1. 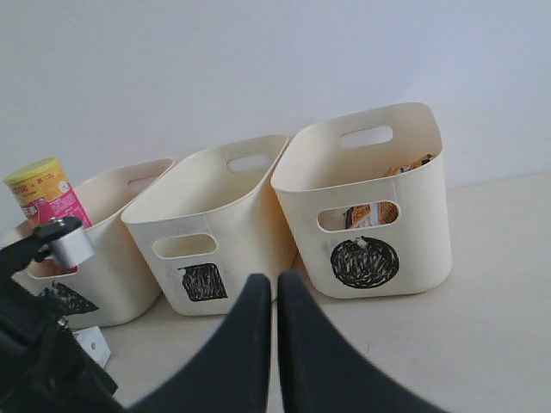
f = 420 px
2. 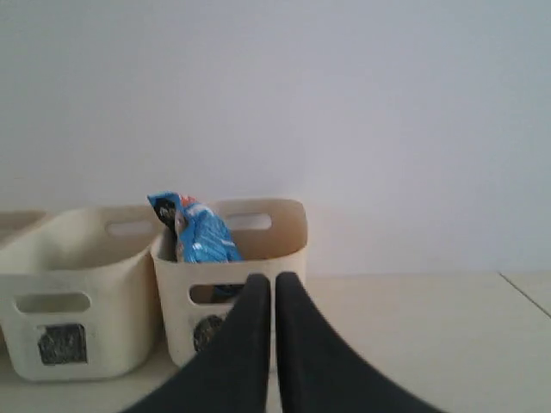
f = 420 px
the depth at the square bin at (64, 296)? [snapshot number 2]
Approximately 458 millimeters

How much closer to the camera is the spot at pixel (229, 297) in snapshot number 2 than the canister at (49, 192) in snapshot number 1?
74 millimeters

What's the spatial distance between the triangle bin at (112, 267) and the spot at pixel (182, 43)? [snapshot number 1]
Approximately 326 millimeters

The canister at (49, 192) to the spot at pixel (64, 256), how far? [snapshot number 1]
Approximately 260 millimeters

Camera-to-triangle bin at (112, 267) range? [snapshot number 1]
Approximately 523 millimeters

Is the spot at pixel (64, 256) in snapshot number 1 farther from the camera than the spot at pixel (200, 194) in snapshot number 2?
Nope

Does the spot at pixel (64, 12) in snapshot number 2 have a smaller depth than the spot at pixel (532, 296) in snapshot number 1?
Nope

